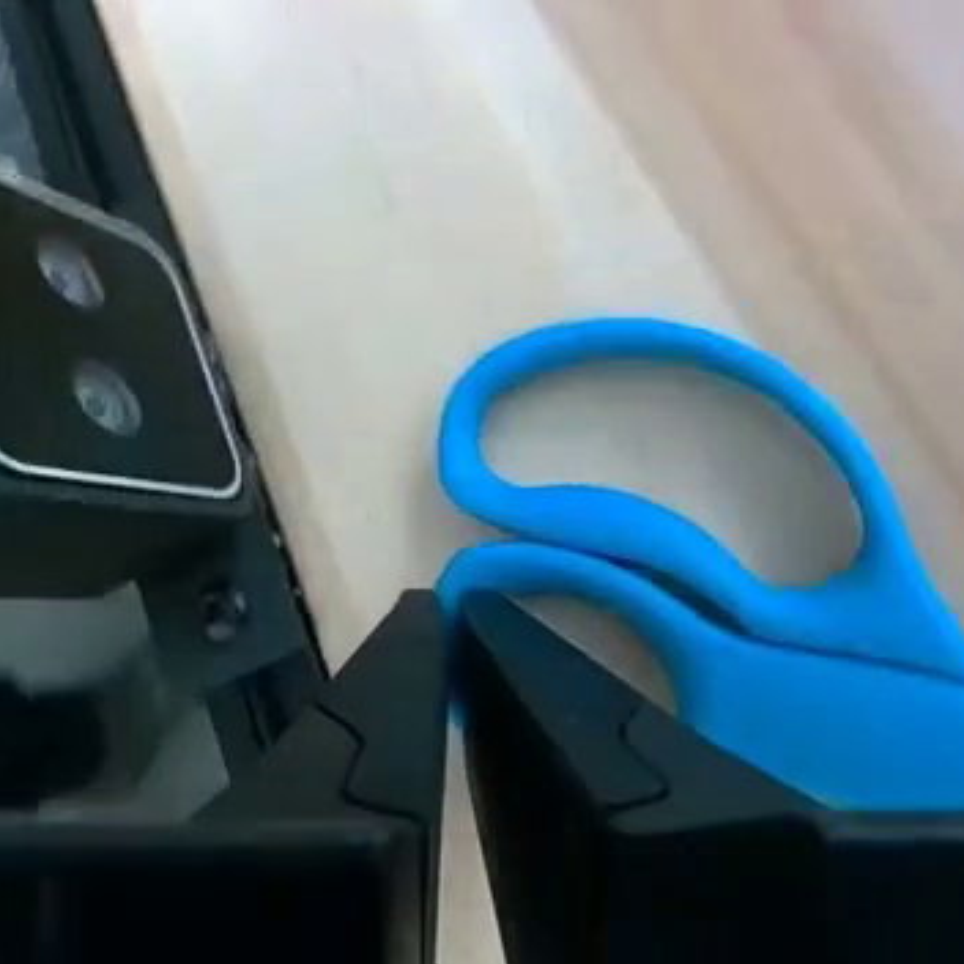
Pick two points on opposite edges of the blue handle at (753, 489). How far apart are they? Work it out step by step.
Actual size ≈ 2.7 cm
Endpoints: (706, 599), (801, 381)
Size in the image = √((801 - 706)² + (599 - 381)²) = 238 px
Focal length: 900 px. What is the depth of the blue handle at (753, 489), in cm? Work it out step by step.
Depth = focal length × actual size / size in the image = 900 × 2.7 / 238 = 10.2 cm
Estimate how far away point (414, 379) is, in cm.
12.5
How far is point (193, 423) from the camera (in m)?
0.117
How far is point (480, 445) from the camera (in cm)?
11.7
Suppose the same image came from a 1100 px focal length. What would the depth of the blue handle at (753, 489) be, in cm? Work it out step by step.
Depth = focal length × actual size / size in the image = 1100 × 2.7 / 238 = 12.5 cm
